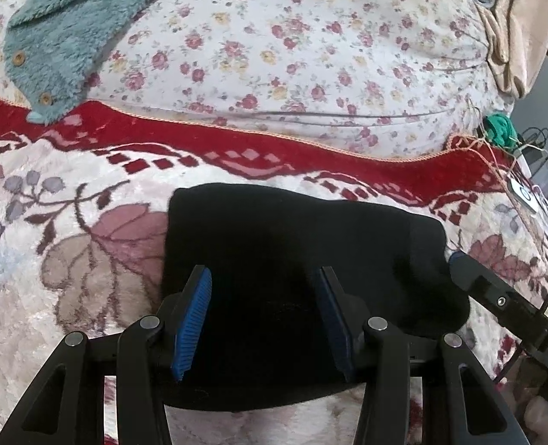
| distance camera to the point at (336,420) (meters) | 0.162 |
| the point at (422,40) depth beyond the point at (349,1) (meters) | 0.062 |
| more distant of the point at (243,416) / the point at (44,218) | point at (44,218) |
